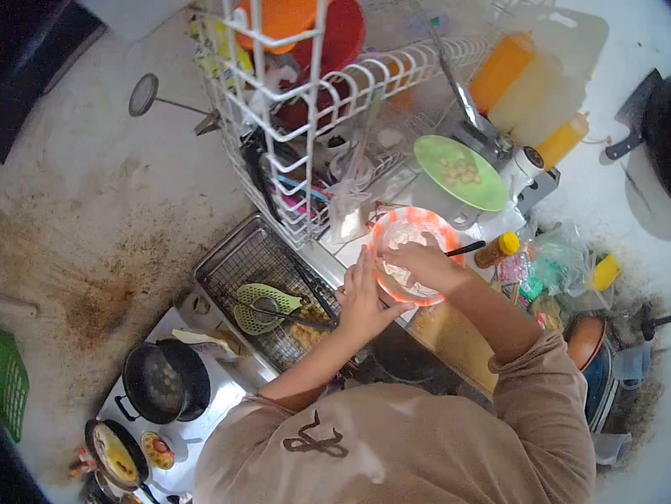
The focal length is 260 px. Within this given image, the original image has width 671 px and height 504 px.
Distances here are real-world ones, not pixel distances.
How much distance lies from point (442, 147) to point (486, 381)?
1.599 feet

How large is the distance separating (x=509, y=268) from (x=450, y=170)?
0.924 feet

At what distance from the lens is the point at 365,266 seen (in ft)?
1.347

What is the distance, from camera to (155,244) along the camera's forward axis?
1.552 feet

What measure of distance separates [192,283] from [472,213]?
0.785 m

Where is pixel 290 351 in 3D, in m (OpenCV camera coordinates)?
(-0.125, 0.266, 0.656)

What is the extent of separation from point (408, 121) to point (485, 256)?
1.214 ft

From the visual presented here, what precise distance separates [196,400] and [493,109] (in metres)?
0.976

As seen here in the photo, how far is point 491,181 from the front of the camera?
16.95 inches

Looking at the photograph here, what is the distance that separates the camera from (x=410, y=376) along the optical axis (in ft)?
3.415

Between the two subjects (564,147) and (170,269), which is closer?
(564,147)

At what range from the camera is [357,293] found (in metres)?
0.400

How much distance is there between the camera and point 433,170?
39.7cm

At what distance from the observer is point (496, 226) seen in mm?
485

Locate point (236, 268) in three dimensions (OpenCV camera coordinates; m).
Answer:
(-0.289, 0.046, 0.713)

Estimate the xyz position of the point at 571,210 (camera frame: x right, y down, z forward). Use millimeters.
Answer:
(613, -117, 458)

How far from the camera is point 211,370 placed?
0.549m

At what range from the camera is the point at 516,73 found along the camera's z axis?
1.038ft

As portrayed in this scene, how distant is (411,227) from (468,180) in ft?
0.487
